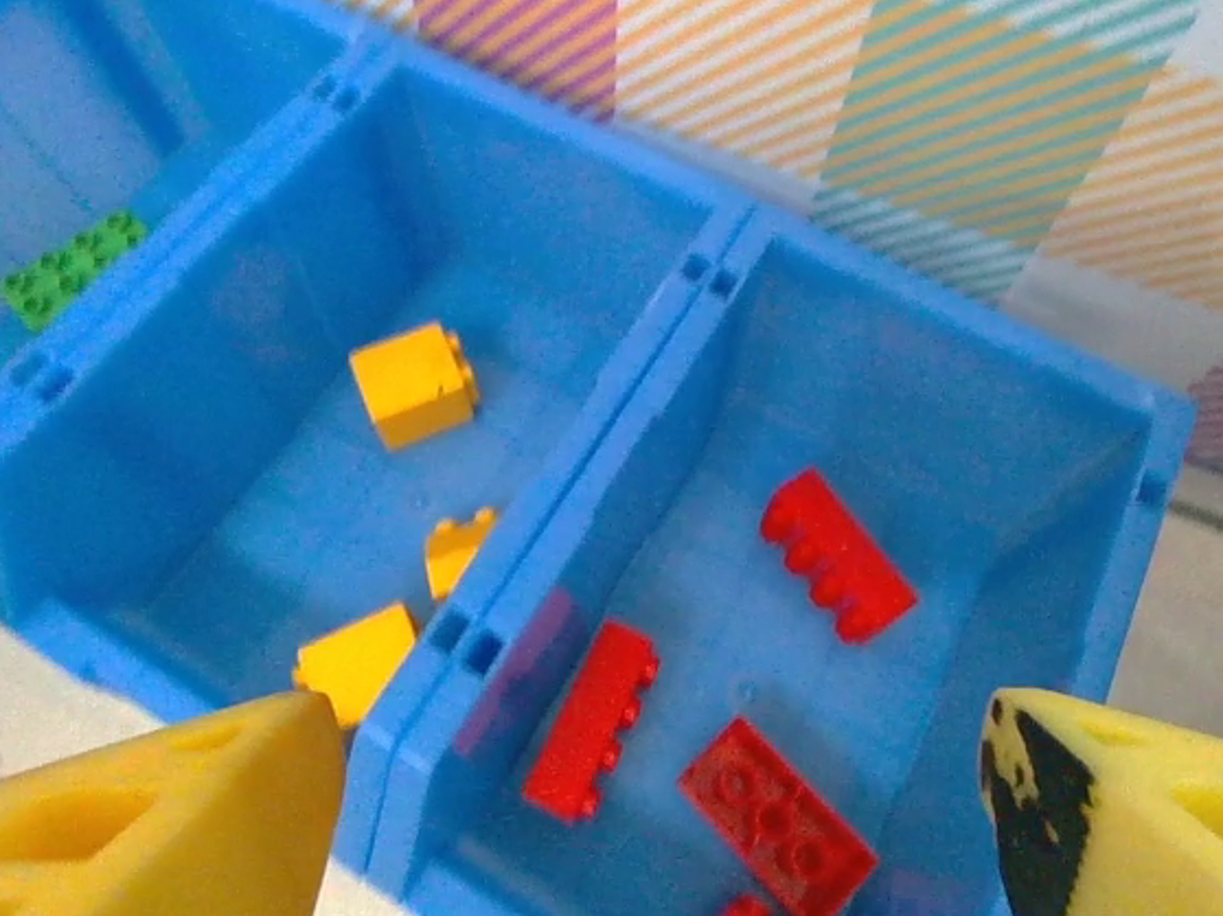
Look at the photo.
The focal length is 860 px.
**Question:** One person says the green lego @ (47,288) is left of the small red lego @ (829,551) in the camera view; another says right. Which word did the mistaken person use: right or left?
(A) right
(B) left
**Answer:** (A) right

**Question:** The small red lego @ (829,551) would end up on which side, right or left, if the picture were turned through 180°?
(A) right
(B) left
**Answer:** (B) left

**Question:** If objects in the photo were listed from top to bottom, which of the small red lego @ (829,551) or the green lego @ (47,288) would come earlier?
(A) the green lego
(B) the small red lego
**Answer:** (A) the green lego

**Question:** If the photo were flipped upside down, which of the green lego @ (47,288) or the small red lego @ (829,551) would end up nearer the bottom edge?
(A) the small red lego
(B) the green lego
**Answer:** (B) the green lego

